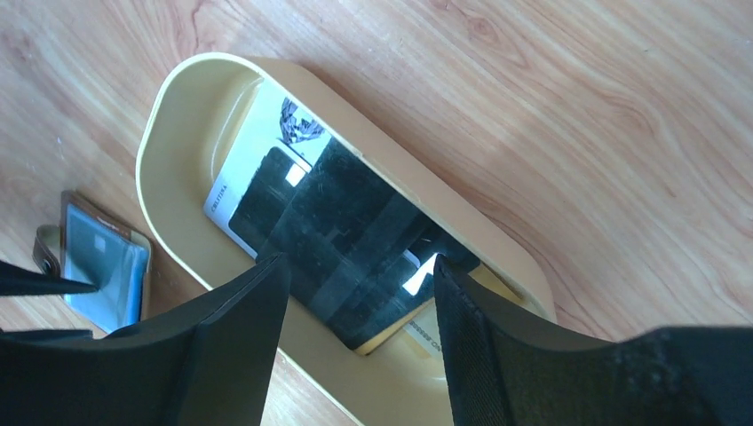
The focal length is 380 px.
- Compute the lateral displacement of the oval tan dish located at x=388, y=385 from the center of the fingertips. Use inches.
- Right: 0.5in
- Range to the oval tan dish?
1. 4.3in 2. 2.5in 3. 7.4in
- 3
